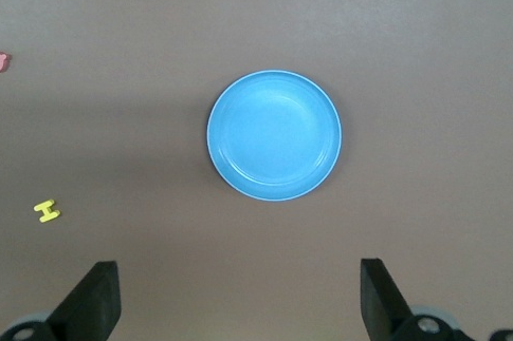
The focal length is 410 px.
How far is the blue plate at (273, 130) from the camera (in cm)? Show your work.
Real size ~ 19.8 cm
Edge pixels: (227, 88), (320, 181)
Size in the image = sqrt((320 - 227)**2 + (181 - 88)**2) = 132 px
Distance from the camera = focal length * real size / size in the image = 410 * 19.8 / 132 = 61.5 cm
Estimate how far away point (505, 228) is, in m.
0.64
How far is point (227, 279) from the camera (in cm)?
67.0
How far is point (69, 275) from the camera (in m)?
0.68
